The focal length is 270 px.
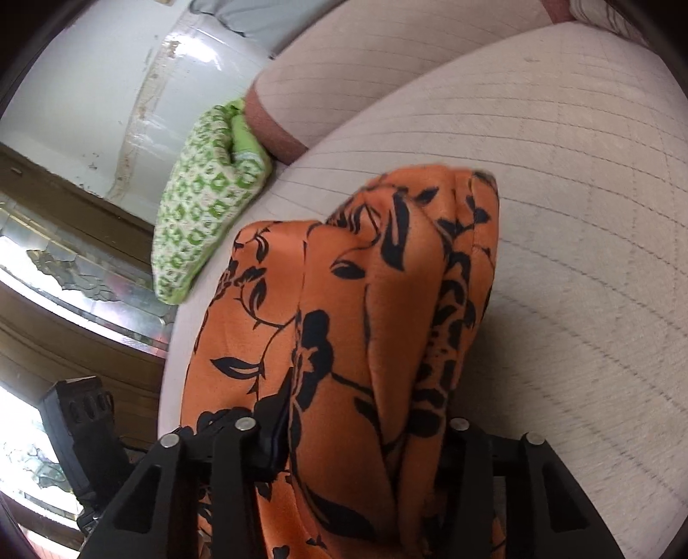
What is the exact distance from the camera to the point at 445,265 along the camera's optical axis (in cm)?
7.8

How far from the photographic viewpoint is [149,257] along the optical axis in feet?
3.29

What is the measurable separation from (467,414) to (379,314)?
0.09 meters

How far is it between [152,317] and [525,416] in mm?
1295

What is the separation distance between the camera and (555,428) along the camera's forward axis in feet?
0.28

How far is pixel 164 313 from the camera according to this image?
1.01 metres

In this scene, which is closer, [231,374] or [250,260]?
[231,374]

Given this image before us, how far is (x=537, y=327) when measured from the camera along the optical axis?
4.35 inches

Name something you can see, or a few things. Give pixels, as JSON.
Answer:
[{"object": "blown-out window pane", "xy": [19, 434]}, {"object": "quilted beige sofa seat", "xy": [594, 301]}]

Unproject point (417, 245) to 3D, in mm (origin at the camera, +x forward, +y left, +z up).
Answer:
(75, -21, 17)

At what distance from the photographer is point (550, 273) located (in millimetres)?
114

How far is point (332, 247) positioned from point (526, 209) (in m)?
0.13

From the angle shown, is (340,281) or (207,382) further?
(207,382)

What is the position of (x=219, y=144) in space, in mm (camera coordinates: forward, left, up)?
(462, 280, 346)

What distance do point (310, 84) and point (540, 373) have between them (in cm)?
55.2

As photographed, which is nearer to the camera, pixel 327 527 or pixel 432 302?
pixel 327 527

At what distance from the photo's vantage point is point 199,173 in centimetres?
45.7

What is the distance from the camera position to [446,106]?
0.753ft
